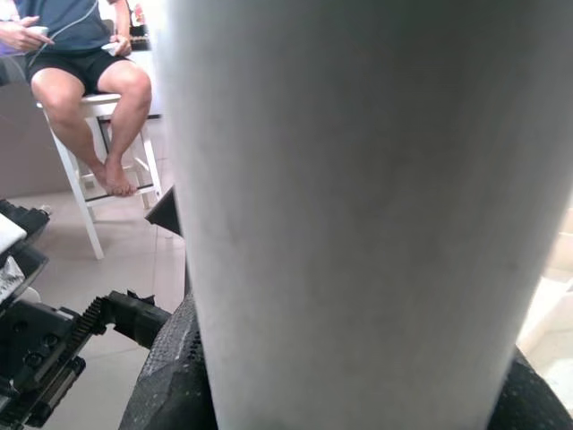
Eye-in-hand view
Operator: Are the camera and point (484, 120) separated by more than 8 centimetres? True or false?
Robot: false
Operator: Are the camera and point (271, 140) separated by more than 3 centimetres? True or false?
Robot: true
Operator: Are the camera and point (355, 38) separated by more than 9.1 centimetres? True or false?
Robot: false
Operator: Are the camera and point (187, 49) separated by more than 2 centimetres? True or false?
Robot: true
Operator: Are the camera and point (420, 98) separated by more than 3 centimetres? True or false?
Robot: true
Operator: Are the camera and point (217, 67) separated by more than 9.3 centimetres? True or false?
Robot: false
